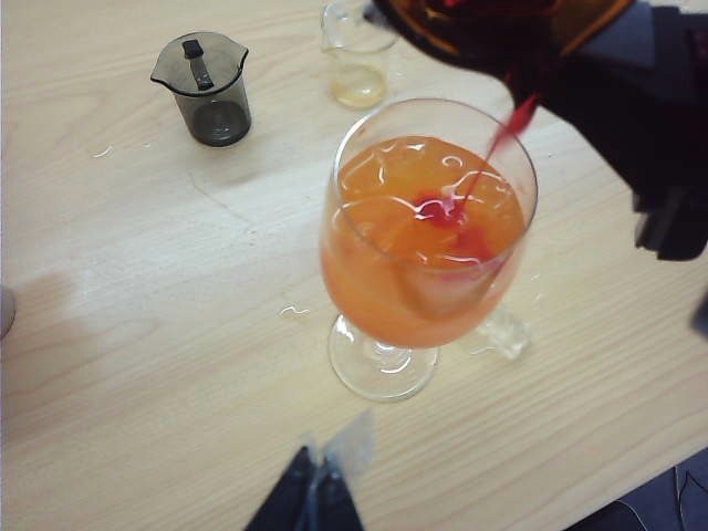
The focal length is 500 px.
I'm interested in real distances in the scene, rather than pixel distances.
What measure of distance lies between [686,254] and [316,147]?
30.0 cm

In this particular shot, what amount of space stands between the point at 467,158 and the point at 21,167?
35.6 cm

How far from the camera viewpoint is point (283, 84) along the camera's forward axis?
41.9 centimetres

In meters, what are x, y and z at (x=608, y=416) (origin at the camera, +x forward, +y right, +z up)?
(0.322, 0.157, -0.096)

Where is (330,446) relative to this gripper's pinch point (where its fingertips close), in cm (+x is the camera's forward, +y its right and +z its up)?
(21.2, -1.1, -7.2)

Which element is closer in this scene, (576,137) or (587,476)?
(587,476)

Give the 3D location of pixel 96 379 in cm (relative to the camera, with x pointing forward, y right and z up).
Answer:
(31.6, -16.7, -7.1)

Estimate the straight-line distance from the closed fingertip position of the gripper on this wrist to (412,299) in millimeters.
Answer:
73

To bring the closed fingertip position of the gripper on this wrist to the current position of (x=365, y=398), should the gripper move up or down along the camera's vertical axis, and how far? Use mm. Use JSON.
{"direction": "down", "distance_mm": 46}

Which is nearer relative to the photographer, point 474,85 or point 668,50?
point 668,50

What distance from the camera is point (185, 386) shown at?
0.317m

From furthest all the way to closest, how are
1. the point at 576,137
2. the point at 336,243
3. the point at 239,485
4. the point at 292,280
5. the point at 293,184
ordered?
the point at 576,137 > the point at 293,184 > the point at 292,280 > the point at 239,485 > the point at 336,243

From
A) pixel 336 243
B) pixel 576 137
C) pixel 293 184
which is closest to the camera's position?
pixel 336 243

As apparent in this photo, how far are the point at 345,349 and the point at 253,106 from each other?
21.4cm

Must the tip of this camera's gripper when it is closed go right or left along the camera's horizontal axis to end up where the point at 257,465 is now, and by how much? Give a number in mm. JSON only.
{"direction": "left", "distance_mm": 54}

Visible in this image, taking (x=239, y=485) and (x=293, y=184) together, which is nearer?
(x=239, y=485)

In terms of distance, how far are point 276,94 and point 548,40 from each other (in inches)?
13.43

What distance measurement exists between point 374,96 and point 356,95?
0.048 feet

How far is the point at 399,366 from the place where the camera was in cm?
32.7

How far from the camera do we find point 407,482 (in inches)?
11.86

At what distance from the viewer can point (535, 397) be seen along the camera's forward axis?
0.325 metres

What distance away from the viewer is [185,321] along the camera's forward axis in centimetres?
33.4

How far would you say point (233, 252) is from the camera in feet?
1.167

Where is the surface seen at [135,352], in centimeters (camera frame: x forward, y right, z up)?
(32.5, -14.7, -5.5)

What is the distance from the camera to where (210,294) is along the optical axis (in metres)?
0.343

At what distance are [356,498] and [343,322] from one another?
107mm

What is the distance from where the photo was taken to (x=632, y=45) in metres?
0.108
